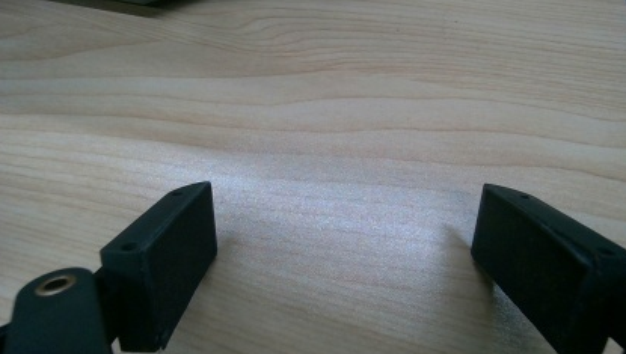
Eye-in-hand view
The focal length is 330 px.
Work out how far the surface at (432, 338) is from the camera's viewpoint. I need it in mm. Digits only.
116
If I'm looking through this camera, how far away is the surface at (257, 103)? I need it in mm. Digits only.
166
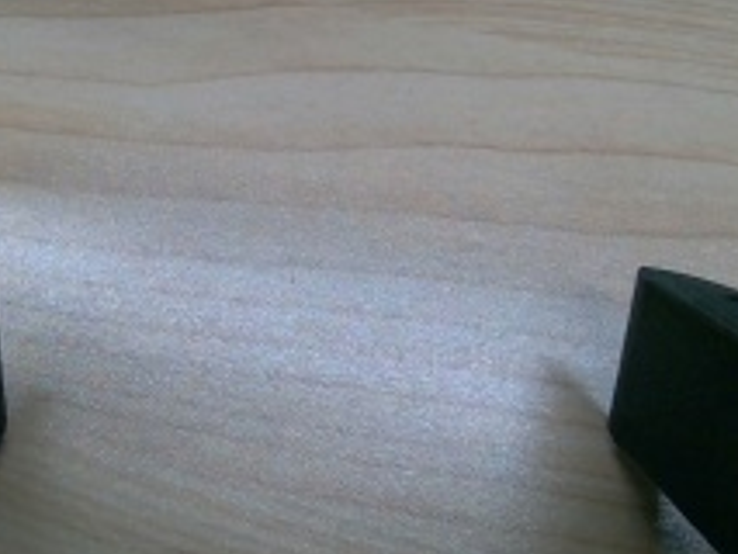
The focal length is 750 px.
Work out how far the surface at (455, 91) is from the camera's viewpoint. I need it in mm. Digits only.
175
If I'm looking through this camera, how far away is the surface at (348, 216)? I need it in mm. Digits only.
154
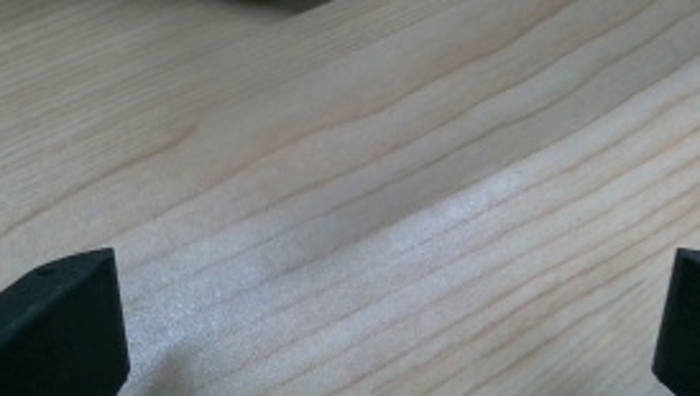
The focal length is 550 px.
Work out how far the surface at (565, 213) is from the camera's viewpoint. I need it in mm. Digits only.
171
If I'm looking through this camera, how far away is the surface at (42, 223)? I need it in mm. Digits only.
153
